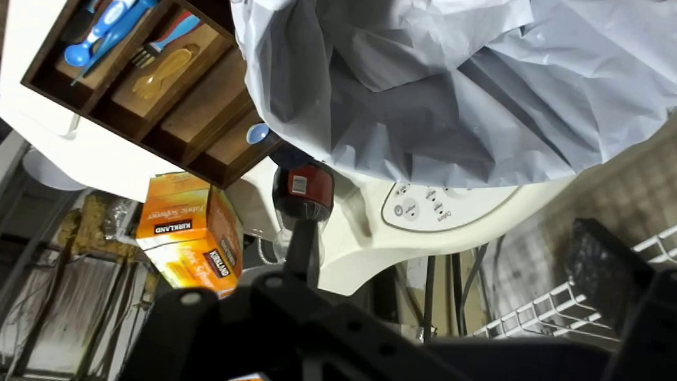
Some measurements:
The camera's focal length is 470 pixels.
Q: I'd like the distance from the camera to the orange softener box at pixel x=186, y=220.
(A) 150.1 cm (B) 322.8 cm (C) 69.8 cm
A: (C) 69.8 cm
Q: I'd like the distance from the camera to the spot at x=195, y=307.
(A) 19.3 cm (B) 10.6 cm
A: (B) 10.6 cm
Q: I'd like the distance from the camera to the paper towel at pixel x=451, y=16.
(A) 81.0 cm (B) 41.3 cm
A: (B) 41.3 cm
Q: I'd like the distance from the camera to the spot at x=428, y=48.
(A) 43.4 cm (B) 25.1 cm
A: (A) 43.4 cm
